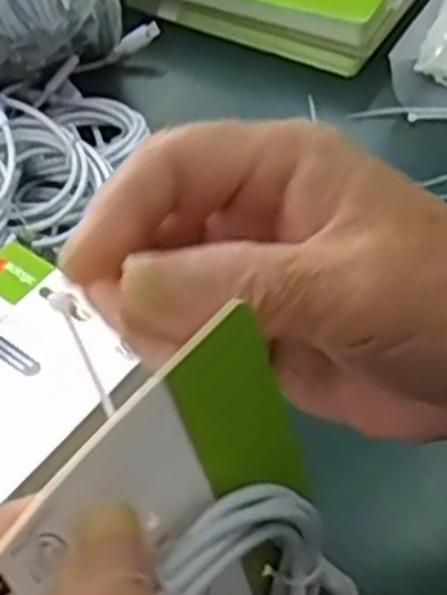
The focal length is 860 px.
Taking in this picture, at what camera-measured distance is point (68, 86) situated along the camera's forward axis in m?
0.56

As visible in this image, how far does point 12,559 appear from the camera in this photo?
0.17 meters

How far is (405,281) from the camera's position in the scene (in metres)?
0.22

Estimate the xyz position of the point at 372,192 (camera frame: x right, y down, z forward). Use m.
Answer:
(0.041, -0.028, 0.241)

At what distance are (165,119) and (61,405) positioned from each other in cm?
31.0

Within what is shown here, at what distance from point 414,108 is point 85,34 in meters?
0.20

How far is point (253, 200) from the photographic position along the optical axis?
24.7 centimetres

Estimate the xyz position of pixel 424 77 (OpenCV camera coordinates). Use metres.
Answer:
(0.122, -0.133, 0.548)

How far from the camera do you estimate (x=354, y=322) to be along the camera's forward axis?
220 millimetres

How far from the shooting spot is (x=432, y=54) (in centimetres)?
53.9

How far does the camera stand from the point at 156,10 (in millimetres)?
614

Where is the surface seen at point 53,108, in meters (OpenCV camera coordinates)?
(-0.106, -0.117, 0.547)

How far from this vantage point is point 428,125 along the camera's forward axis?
52.9 centimetres

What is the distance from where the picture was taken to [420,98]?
538 millimetres

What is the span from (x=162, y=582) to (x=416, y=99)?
1.346 ft

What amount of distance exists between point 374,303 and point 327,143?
52 millimetres
